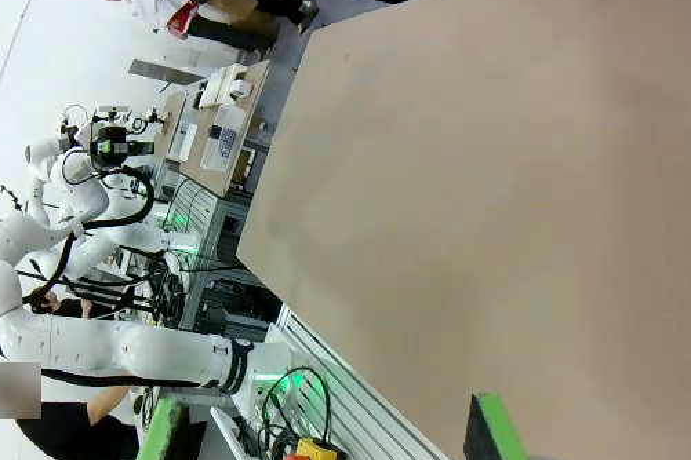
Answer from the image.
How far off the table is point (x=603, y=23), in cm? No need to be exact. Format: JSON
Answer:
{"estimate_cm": 0}
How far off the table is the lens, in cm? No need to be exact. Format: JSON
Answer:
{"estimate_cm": 41}
